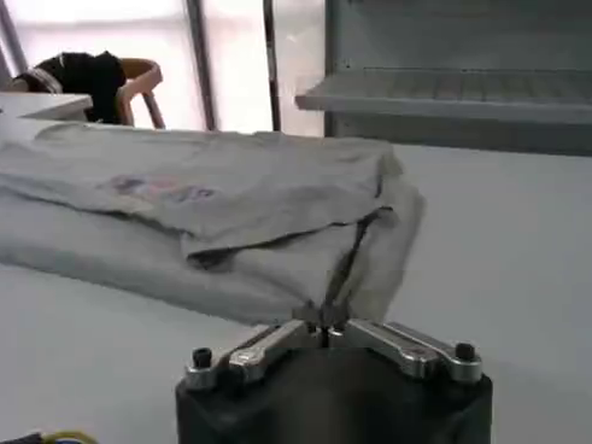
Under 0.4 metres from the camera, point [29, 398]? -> yep
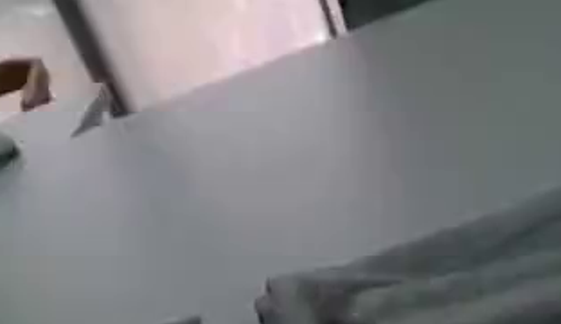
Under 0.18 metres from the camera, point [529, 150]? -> nope
